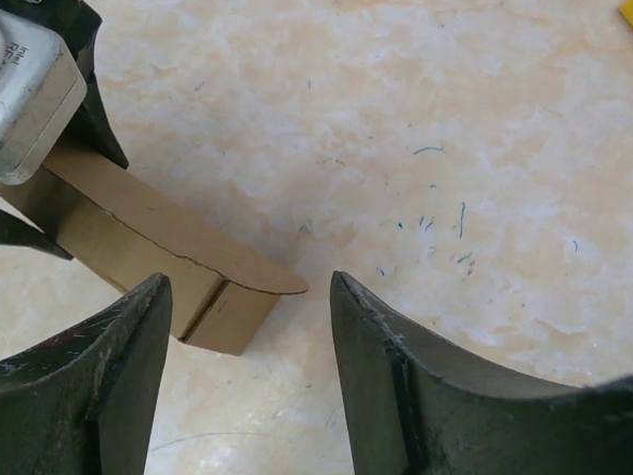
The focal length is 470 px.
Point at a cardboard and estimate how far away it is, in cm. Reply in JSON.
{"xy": [133, 236], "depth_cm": 22.8}
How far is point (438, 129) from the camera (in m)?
0.328
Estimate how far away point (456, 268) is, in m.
0.293
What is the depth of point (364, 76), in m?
0.356
